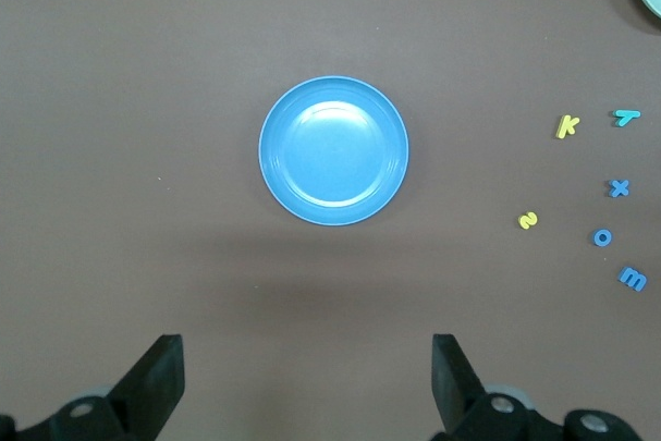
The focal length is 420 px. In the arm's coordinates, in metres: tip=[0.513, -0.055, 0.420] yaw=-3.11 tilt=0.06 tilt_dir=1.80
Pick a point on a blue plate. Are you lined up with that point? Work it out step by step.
Blue plate: pixel (333, 138)
Spot straight below the gripper: (324, 185)
Gap right in the image ≈ 0.014 m
Gap up in the image ≈ 0.064 m
Image right, in the arm's axes = (cos(yaw), sin(yaw)) = (cos(-3.11), sin(-3.11)) = (-1.000, -0.032)
Image up, in the arm's axes = (-sin(yaw), cos(yaw)) = (0.032, -1.000)
Move = gap right * image right + gap up * image up = 0.014 * (-1.000, -0.032) + 0.064 * (0.032, -1.000) = (-0.012, -0.064) m
New position = tip + move = (0.513, -0.055) + (-0.012, -0.064) = (0.501, -0.119) m
Distance to move = sqrt((-0.012)^2 + (-0.064)^2) = 0.065 m
Lined up (within 0.02 m)? 0.065 >= 0.02, so no
